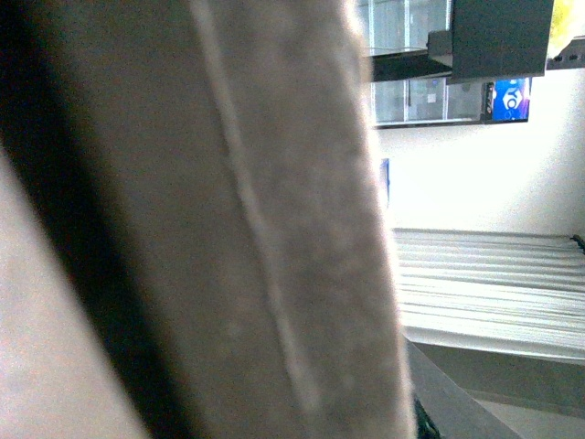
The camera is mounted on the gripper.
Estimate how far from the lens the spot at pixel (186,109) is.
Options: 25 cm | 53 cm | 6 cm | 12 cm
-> 6 cm
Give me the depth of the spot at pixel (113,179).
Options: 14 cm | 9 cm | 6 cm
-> 6 cm
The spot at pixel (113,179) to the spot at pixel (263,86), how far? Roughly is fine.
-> 3 cm
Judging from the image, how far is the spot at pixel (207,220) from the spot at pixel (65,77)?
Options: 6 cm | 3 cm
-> 3 cm
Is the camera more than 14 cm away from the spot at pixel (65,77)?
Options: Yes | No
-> No
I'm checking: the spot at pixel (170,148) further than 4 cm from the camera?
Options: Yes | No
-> Yes
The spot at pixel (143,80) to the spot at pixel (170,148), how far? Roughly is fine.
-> 1 cm
